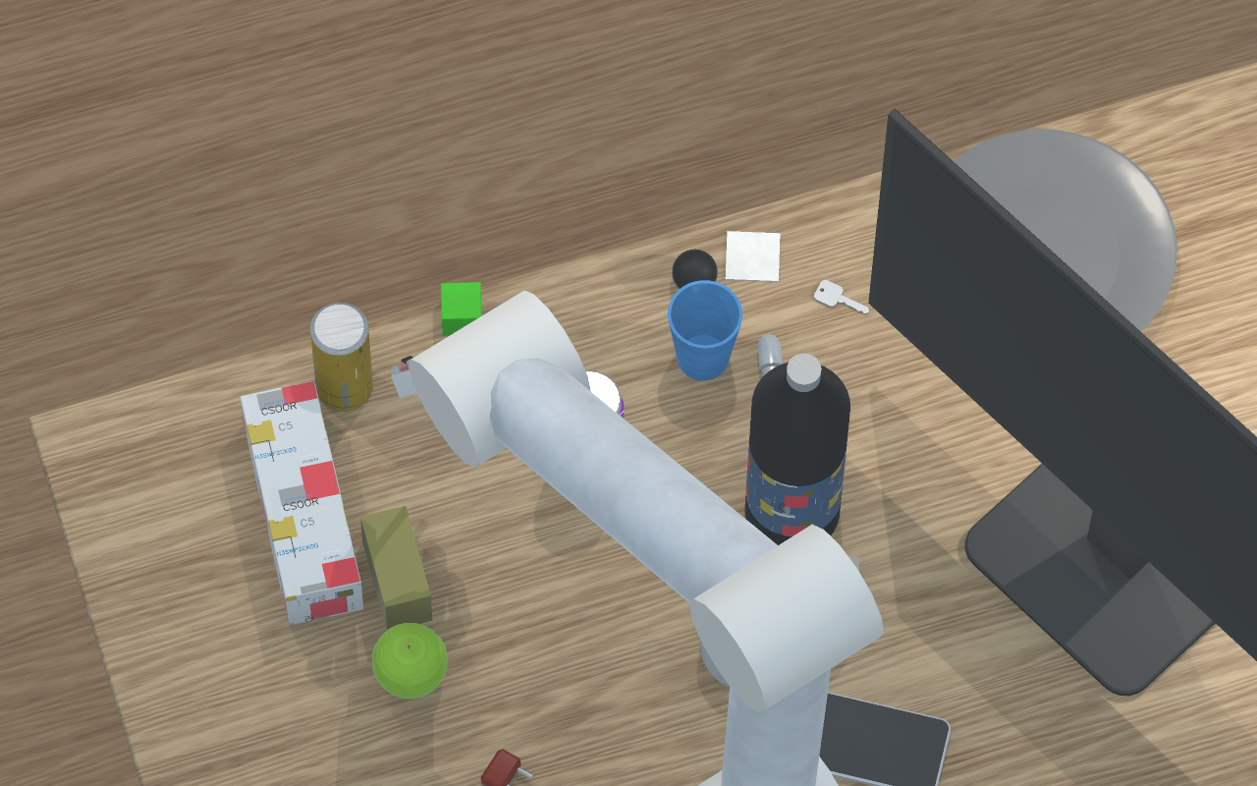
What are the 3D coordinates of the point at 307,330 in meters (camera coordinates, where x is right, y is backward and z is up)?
(-0.339, -6.207, 0.066)

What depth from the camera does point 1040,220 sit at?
5535 millimetres

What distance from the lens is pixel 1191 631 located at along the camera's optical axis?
5.36 meters

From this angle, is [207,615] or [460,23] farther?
[460,23]

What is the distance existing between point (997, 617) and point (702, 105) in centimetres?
111.0

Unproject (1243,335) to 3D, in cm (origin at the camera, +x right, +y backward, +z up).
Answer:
(57.6, -549.1, 5.4)

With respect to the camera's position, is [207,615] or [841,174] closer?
[207,615]

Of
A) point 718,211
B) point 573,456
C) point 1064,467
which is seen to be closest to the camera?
point 573,456

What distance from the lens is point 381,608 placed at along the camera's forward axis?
17.591ft

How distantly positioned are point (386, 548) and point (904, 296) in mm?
523

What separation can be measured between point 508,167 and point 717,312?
0.89 meters

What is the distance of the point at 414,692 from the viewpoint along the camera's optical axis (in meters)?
5.29

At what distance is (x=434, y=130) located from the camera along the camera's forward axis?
6.31 metres

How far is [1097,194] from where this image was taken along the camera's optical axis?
5543 mm

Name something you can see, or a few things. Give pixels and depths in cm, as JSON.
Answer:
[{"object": "box", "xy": [301, 503], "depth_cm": 534.1}, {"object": "bottle", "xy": [796, 449], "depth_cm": 518.4}]

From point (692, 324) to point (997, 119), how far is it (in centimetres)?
94.7

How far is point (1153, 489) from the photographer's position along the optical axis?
16.910ft

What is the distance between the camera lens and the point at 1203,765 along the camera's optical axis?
5.31m
